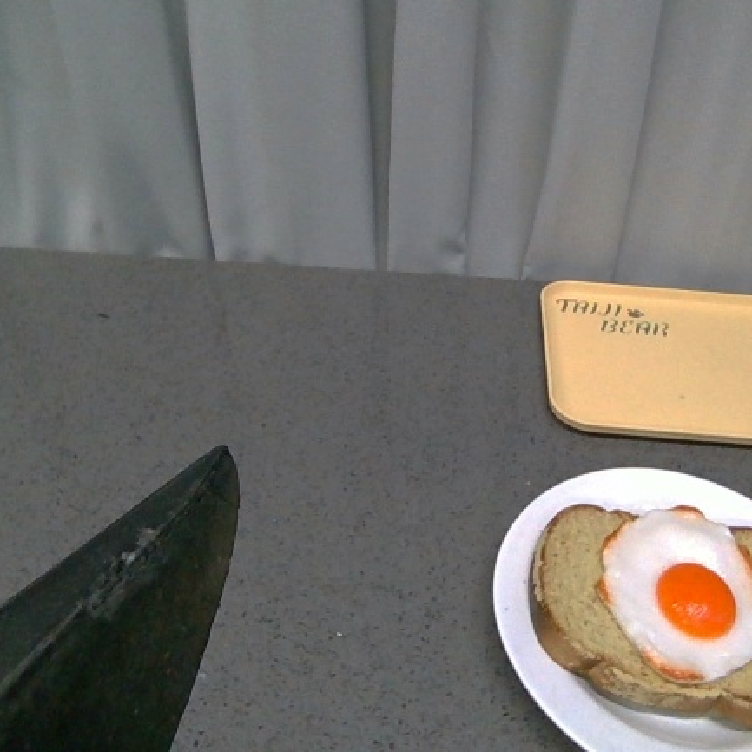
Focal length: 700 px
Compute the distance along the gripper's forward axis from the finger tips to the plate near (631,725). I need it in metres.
0.122 m
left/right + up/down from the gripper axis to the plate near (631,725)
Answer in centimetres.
right: 7.5 cm, down: 26.6 cm
